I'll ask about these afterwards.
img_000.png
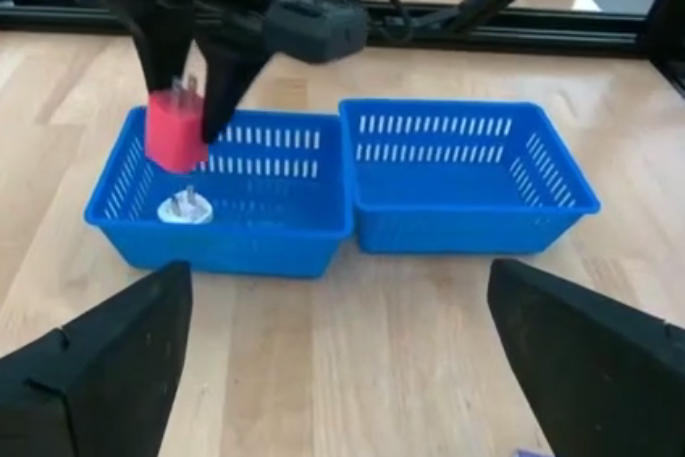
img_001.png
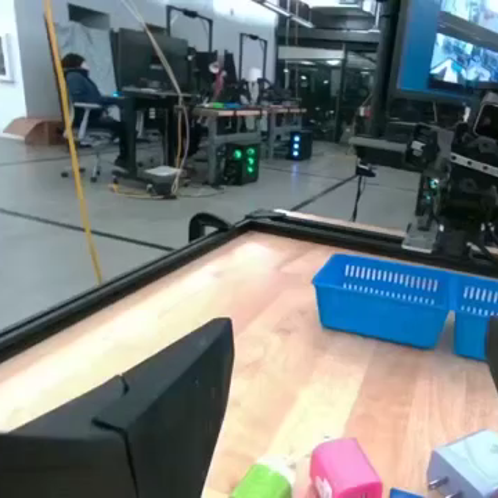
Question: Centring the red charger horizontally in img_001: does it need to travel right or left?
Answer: left

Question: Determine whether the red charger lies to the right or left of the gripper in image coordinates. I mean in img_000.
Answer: left

